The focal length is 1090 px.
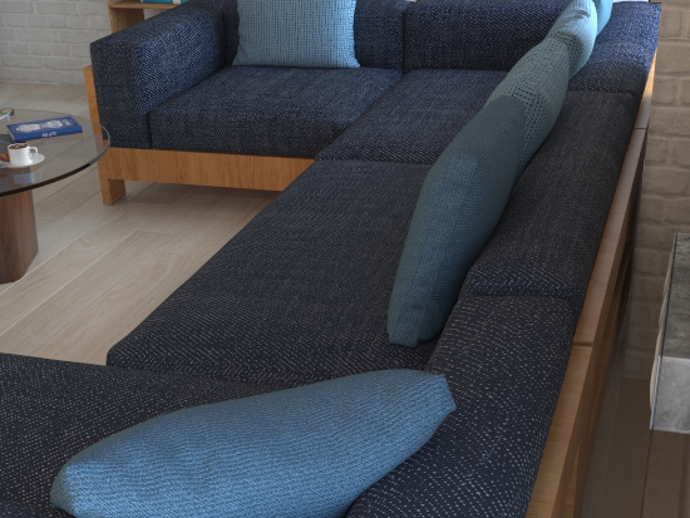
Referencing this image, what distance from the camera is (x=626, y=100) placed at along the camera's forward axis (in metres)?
3.14

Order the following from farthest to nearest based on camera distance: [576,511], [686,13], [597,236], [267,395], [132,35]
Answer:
[132,35] → [686,13] → [597,236] → [576,511] → [267,395]

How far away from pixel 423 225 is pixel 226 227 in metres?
2.06

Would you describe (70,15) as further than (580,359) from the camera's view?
Yes

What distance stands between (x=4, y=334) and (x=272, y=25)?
6.14ft

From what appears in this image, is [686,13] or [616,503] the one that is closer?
[616,503]

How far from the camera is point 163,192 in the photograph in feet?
15.0

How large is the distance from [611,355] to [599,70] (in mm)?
1024

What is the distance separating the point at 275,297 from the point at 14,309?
139 centimetres

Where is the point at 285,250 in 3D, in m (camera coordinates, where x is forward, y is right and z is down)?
(2.75, -0.15, -0.02)

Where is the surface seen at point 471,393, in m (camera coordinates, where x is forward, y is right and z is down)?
(1.62, 0.19, 0.20)

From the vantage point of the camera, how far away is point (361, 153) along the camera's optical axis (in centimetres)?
360

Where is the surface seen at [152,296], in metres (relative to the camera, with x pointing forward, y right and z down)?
(3.58, -0.63, 0.13)

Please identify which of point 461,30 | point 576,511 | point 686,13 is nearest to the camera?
point 576,511

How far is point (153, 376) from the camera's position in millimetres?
2198

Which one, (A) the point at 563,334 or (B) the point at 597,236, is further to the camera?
(B) the point at 597,236

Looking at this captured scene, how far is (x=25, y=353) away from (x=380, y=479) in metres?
2.05

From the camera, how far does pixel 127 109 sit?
422cm

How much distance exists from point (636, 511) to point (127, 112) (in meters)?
2.59

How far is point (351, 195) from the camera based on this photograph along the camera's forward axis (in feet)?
10.3

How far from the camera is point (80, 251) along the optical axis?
13.1 feet

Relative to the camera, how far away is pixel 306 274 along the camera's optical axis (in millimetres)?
2603

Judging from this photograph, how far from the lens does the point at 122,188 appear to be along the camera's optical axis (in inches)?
177
